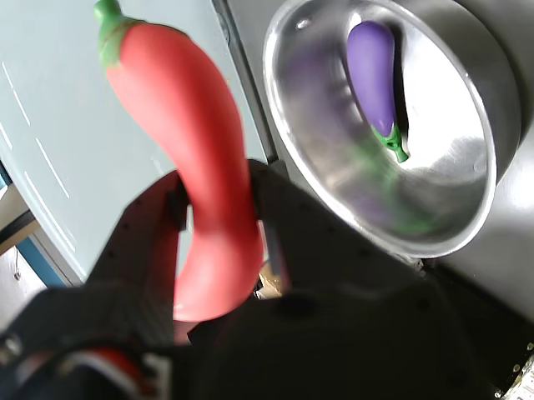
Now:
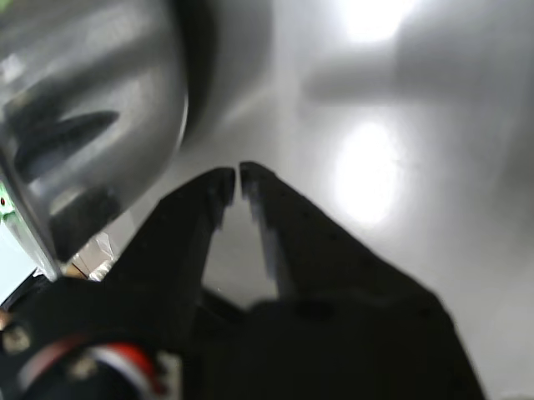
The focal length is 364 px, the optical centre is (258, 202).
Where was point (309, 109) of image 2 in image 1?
out of view
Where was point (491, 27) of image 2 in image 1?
out of view
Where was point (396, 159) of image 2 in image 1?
out of view
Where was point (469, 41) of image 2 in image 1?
out of view
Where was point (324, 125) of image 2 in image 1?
out of view
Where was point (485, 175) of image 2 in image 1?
out of view
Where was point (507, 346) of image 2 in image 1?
out of view
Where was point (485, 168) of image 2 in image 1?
out of view
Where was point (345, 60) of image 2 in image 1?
out of view
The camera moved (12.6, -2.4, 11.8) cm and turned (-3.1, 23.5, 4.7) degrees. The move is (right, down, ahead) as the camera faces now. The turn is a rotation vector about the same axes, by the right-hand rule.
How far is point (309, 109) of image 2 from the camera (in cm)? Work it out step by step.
Match in image 1: out of view, so can't triangulate
Depth by eye ≈ 13.8 cm
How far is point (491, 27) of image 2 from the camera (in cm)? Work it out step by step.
Match in image 1: out of view, so can't triangulate
Depth by eye ≈ 7.6 cm
